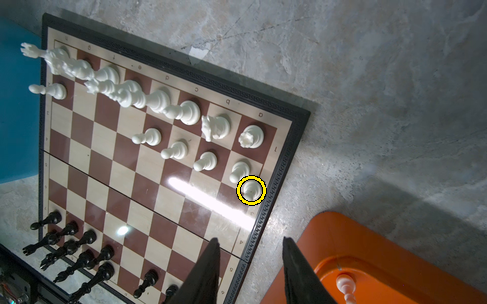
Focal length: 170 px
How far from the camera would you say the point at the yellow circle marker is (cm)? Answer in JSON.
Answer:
{"estimate_cm": 15.2}
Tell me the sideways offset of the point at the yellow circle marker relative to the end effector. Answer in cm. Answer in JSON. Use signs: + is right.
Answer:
{"right_cm": 0.4}
